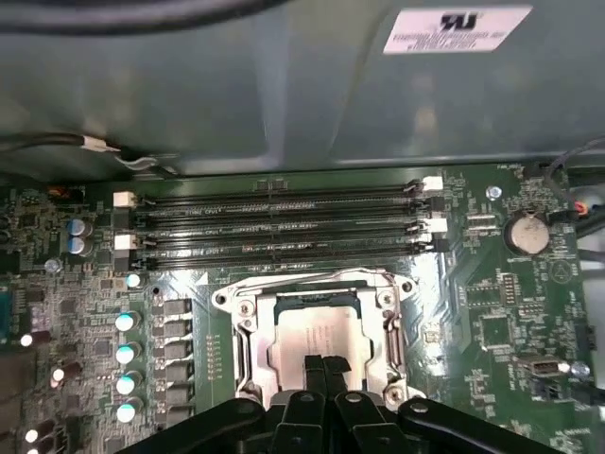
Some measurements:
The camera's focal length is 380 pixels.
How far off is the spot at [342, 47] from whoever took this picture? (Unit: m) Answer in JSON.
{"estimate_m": 0.094}
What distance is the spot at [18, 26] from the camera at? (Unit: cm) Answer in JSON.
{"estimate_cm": 8.4}
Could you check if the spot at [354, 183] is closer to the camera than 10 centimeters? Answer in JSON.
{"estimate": false}
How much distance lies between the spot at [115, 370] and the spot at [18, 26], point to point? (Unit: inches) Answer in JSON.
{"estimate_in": 6.0}
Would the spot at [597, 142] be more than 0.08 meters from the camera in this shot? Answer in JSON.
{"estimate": true}
